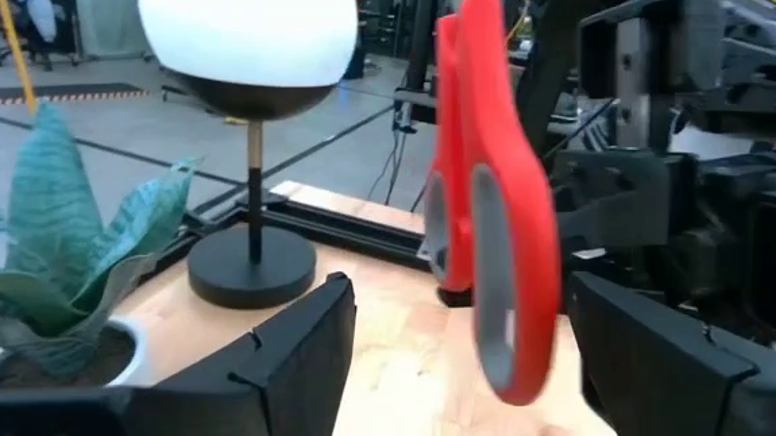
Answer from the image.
The TCP must translate sideways to align with the scissors at pixel (495, 220), by 0.8cm to the right.
